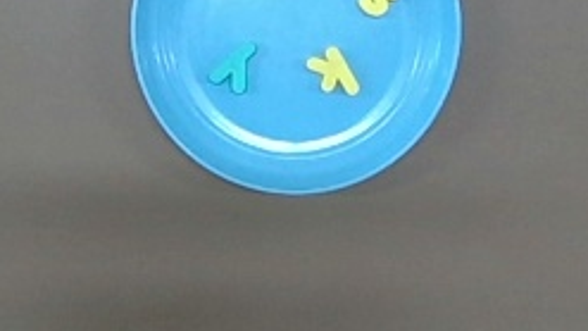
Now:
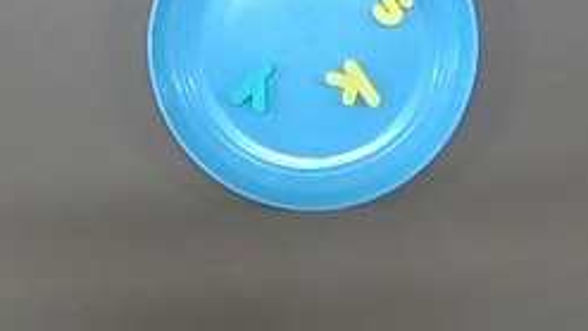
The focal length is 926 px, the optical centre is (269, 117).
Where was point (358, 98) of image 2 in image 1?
[337, 86]
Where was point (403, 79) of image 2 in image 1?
[384, 70]
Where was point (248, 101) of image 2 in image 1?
[228, 80]
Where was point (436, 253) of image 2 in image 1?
[403, 246]
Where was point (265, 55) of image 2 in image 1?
[248, 36]
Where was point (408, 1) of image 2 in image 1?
out of view
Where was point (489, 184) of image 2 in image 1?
[459, 181]
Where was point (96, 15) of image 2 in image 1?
out of view
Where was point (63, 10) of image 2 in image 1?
out of view
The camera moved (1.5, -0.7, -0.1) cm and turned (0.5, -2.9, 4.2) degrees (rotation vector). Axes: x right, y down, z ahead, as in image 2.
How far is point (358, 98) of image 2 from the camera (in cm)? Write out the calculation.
In image 1: (337, 86)
Lens distortion: small
Without the rotation = (337, 86) rotated by (-0.5, 2.9, -4.2) degrees = (382, 87)
Shift in x = 382 − 358 = 24 px
Pixels from centre = 382 − 269 = 113 px
Depth = (focal length × move right − pixels from centre × move ahead) / shift = (926 × 1.5 − 113 × (-0.1)) / 24 = (1389 − (-11.3)) / 24 = 1400.3 / 24 = 58.3 cm
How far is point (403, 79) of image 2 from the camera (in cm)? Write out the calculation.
In image 1: (384, 70)
Lens distortion: small
Without the rotation = (384, 70) rotated by (-0.5, 2.9, -4.2) degrees = (428, 68)
Shift in x = 428 − 403 = 25 px
Pixels from centre = 428 − 269 = 159 px
Depth = (focal length × move right − pixels from centre × move ahead) / shift = (926 × 1.5 − 159 × (-0.1)) / 25 = (1389 − (-15.9)) / 25 = 1404.9 / 25 = 56.2 cm
